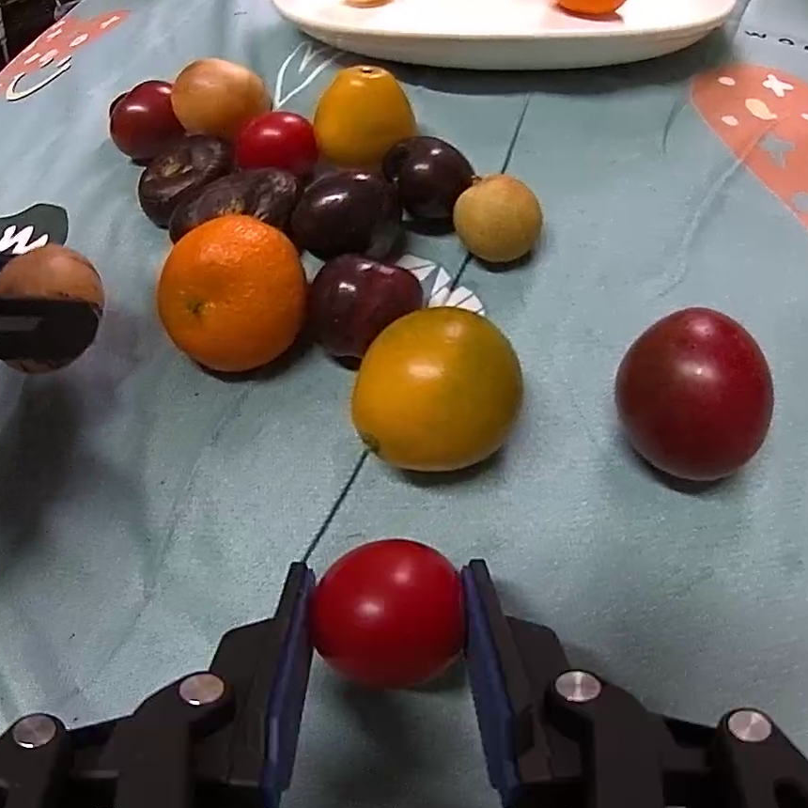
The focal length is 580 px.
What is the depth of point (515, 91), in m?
0.204
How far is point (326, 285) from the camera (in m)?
0.154
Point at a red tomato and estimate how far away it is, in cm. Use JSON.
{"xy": [386, 610], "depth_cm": 10.2}
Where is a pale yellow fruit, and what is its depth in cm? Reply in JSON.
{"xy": [495, 216], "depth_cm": 15.9}
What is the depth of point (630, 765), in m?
0.060
